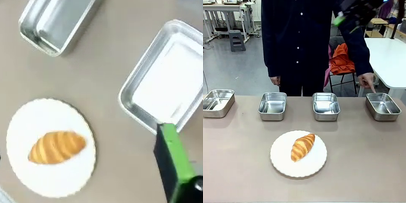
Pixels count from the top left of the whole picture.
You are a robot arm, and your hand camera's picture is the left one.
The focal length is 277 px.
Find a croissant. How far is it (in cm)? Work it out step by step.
Pixel: (58, 147)
Endpoints: (57, 130), (57, 163)
Span in pixels = 163 - 130 = 33 px
Actual span ≈ 6.4 cm
Depth = focal length × actual span / span in pixels = 277 × 6.4 / 33 = 53.7 cm
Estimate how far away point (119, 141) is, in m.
0.47
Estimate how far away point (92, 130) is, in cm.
49.6
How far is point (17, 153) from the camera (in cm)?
55.0
